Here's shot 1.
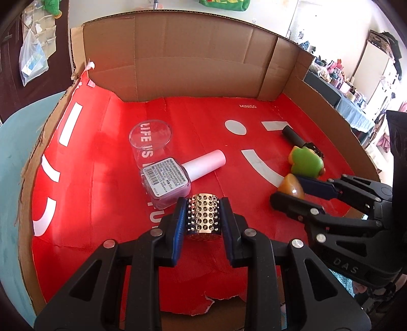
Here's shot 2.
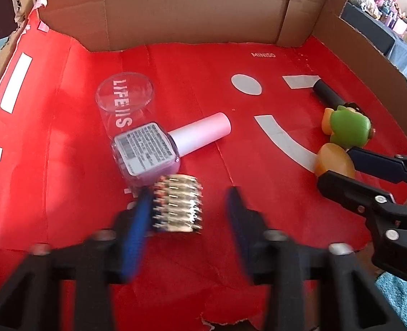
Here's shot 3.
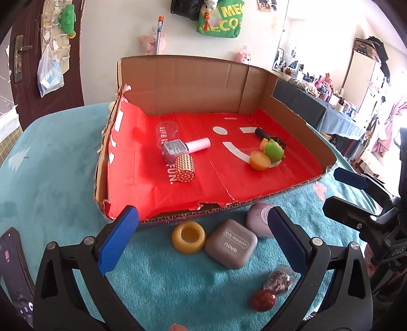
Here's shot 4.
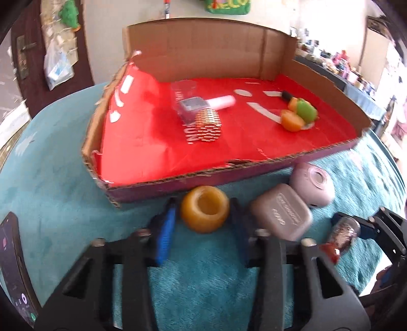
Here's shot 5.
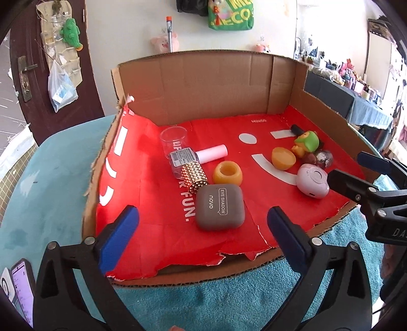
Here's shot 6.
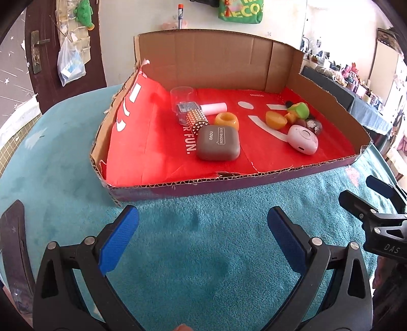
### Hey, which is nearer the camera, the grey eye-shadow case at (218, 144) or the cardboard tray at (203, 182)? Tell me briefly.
Closer: the cardboard tray

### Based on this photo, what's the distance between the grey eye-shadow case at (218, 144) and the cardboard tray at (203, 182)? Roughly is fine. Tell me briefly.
Around 7 cm, point to point.

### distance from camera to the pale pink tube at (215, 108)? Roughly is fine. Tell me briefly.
23 cm, roughly.

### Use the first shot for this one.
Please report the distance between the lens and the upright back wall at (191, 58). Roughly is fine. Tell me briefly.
Roughly 18 cm from the viewpoint.

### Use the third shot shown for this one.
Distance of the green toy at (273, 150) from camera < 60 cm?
Yes

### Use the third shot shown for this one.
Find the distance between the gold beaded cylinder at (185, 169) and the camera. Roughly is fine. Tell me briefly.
It's roughly 20 cm from the lens.

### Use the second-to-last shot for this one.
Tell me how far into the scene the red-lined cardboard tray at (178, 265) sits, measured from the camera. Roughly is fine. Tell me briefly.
11 cm.

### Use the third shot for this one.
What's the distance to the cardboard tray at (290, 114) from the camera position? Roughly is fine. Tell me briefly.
I'd estimate 31 cm.

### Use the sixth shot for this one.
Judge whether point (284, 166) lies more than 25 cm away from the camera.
No

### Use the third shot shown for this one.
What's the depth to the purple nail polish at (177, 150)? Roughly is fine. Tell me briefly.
About 22 cm from the camera.

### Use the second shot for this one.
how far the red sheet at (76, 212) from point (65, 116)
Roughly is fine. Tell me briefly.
Somewhere around 7 cm.

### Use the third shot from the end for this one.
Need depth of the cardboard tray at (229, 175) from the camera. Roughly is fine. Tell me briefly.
I'd say 11 cm.

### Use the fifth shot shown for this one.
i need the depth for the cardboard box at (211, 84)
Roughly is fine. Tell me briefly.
26 cm or so.

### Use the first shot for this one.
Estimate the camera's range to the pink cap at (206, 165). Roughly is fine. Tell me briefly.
Maybe 14 cm.

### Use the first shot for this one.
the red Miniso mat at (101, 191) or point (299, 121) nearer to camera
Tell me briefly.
The red Miniso mat at (101, 191) is closest.

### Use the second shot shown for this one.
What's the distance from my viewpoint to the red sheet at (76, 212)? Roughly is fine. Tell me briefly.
The red sheet at (76, 212) sits about 11 cm away.

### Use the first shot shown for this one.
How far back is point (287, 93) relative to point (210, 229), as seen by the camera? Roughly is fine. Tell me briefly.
Close to 17 cm.

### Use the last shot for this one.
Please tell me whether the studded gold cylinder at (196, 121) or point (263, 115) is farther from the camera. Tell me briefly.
Looks like point (263, 115).

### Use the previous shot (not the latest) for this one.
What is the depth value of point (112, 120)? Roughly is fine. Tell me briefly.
Maybe 34 cm.

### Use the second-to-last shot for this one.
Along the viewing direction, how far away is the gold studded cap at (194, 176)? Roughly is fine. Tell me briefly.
Looks like 17 cm.

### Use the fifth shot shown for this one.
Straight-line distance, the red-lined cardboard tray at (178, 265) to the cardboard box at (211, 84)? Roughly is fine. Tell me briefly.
27 cm or so.

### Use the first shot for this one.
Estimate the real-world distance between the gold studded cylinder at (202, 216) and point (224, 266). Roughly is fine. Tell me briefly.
Around 4 cm, point to point.

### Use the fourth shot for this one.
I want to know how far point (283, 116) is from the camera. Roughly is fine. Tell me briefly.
Around 19 cm.

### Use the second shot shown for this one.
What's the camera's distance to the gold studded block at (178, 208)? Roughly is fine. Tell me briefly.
I'd say 11 cm.

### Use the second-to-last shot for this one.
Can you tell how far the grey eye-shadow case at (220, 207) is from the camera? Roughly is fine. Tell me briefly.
15 cm, roughly.

